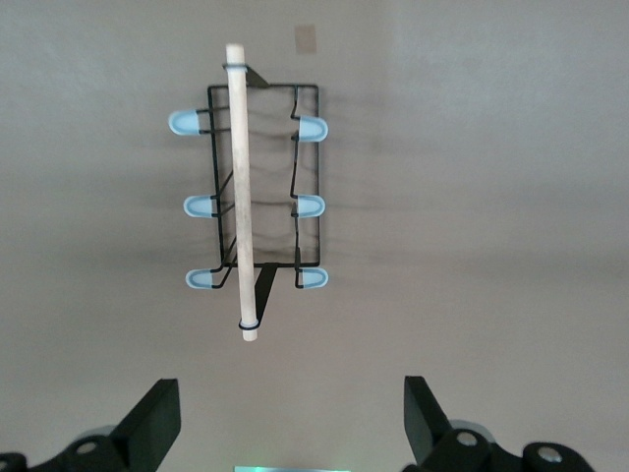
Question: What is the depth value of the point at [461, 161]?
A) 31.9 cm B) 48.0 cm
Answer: B

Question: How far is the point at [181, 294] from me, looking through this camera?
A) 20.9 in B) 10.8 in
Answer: A

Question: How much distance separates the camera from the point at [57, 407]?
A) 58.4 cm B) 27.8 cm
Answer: A

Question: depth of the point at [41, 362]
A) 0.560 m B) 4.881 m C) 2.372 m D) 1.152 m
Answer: A

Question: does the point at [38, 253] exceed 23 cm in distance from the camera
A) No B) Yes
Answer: B

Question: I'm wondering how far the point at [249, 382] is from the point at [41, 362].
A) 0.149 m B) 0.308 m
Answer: B

